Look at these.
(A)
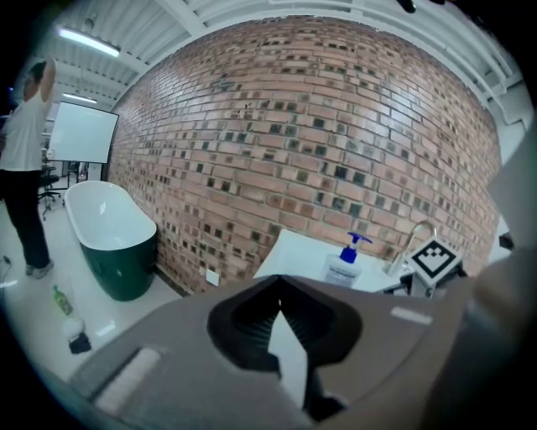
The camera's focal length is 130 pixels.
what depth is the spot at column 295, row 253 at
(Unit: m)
0.452 meters
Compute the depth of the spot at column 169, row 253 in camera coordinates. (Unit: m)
0.758 meters
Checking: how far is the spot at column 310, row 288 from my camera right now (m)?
0.078 meters
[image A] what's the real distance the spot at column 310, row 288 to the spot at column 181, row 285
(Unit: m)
1.113 meters
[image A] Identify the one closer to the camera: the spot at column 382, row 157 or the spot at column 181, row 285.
the spot at column 382, row 157
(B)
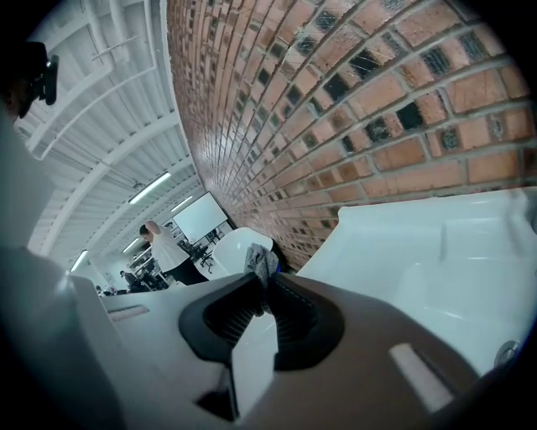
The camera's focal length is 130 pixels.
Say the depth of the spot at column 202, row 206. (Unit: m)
2.819 meters
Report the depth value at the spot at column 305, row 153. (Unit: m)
0.358 meters
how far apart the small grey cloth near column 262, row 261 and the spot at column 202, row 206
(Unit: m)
3.123 meters
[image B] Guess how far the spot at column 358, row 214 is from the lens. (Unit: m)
0.309 meters
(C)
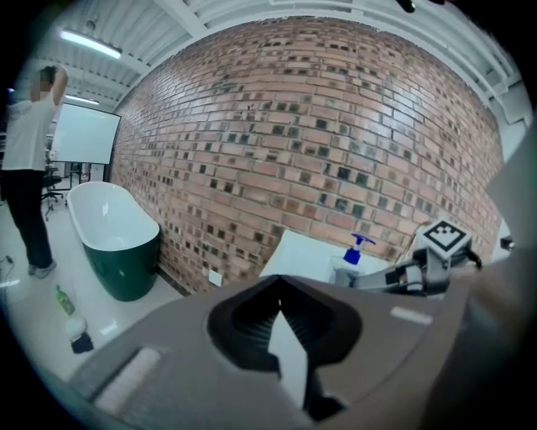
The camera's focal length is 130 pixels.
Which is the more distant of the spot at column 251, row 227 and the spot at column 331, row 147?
the spot at column 251, row 227
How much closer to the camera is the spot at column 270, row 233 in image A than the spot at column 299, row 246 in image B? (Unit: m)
0.295 meters
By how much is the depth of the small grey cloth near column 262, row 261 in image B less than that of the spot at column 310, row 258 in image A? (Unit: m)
0.339 meters
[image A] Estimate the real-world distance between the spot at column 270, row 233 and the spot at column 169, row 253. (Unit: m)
0.799 meters
